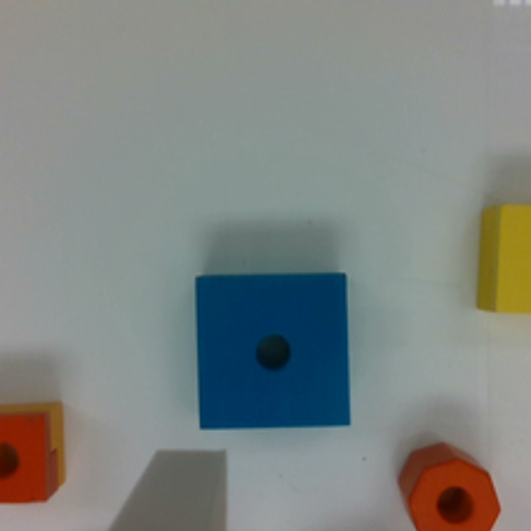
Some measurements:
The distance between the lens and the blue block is 32.8 cm.
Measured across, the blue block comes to 6.8 cm.
